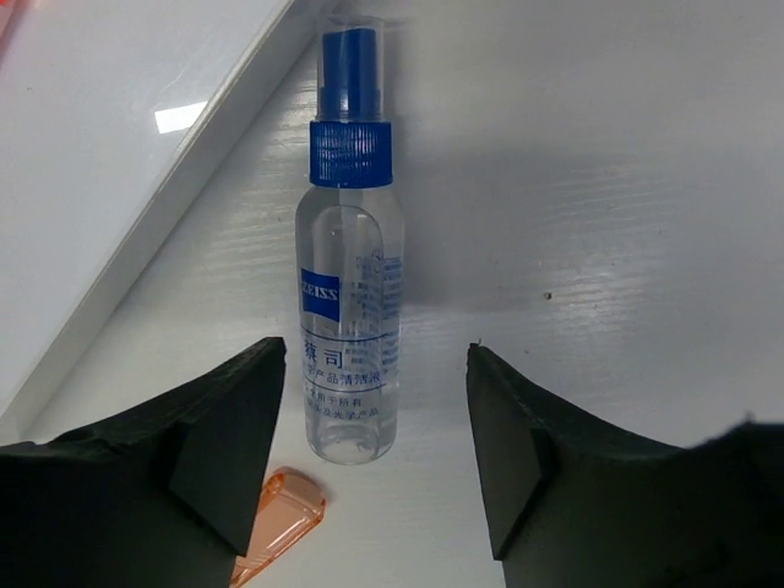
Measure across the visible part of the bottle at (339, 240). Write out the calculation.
Real span ~ 3.1 cm
Opposite edges: (297, 240), (403, 240)
Span in pixels = 403 - 297 = 106 px
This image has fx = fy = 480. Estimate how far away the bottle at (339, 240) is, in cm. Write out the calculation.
Depth = focal length * real span / span in pixels = 480 * 3.1 / 106 = 14.0 cm
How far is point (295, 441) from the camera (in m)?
0.193
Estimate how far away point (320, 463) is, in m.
0.198
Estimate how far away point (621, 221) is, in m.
0.153
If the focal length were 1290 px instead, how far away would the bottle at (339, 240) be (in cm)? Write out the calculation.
Depth = focal length * real span / span in pixels = 1290 * 3.1 / 106 = 37.7 cm
